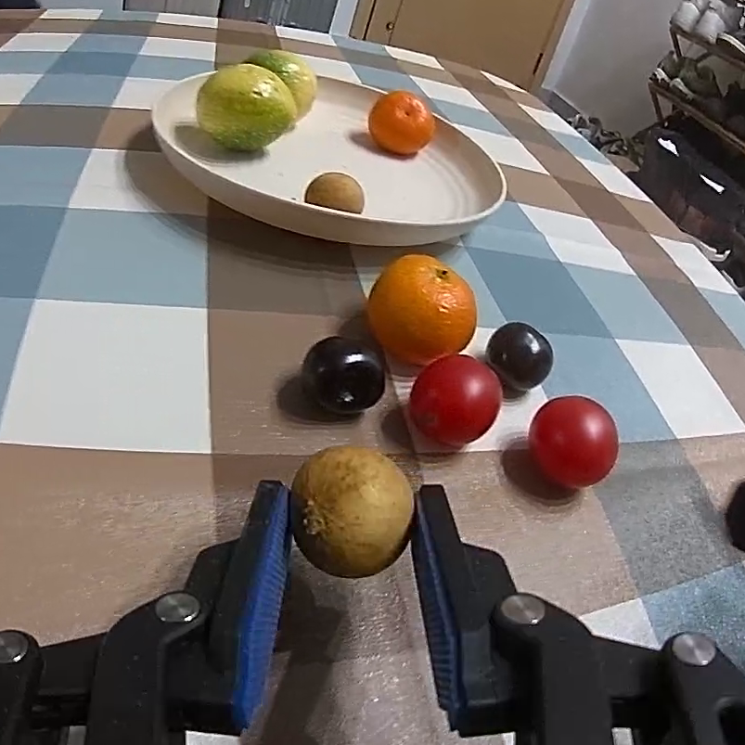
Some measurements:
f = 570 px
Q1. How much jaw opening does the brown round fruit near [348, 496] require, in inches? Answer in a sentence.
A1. A gripper closing on the brown round fruit near [348, 496] needs an opening of about 1.0 inches.

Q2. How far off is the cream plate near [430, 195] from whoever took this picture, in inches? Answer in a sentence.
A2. The cream plate near [430, 195] appears at a camera distance of 12.5 inches.

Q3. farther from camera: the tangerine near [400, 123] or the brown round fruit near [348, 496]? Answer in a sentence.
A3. From the camera's viewpoint, the farther of the tangerine near [400, 123] and the brown round fruit near [348, 496] is the tangerine.

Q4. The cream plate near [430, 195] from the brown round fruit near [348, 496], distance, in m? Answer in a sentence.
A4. In the real scene, the cream plate near [430, 195] and the brown round fruit near [348, 496] are separated by 0.243 metres, point to point.

